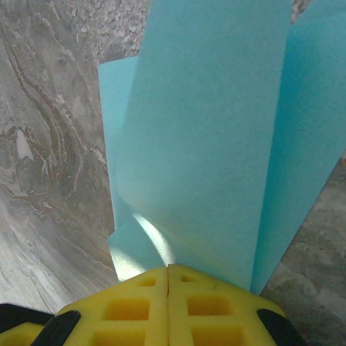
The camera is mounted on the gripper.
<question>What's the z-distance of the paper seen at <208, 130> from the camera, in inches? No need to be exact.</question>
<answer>3</answer>
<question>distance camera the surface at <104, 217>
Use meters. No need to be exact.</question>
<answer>0.12</answer>
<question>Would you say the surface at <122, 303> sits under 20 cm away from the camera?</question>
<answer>Yes.</answer>
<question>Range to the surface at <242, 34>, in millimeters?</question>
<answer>61</answer>
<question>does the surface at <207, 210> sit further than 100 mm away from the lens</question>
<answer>No.</answer>
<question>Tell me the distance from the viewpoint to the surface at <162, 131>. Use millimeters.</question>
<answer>82</answer>
